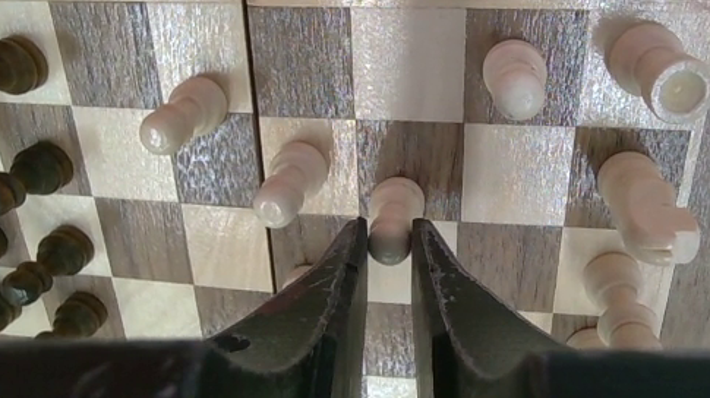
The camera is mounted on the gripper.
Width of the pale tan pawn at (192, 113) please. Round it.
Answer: About 0.01 m.
